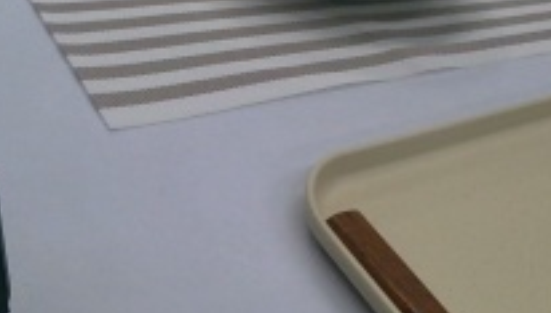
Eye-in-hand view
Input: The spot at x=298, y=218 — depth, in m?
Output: I'd estimate 0.230 m.
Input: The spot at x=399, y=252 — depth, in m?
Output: I'd estimate 0.225 m.
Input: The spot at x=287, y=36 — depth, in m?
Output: I'd estimate 0.346 m.
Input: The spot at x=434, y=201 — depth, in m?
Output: I'd estimate 0.253 m.
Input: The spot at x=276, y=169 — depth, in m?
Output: I'd estimate 0.250 m.
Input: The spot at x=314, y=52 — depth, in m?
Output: I'd estimate 0.338 m.
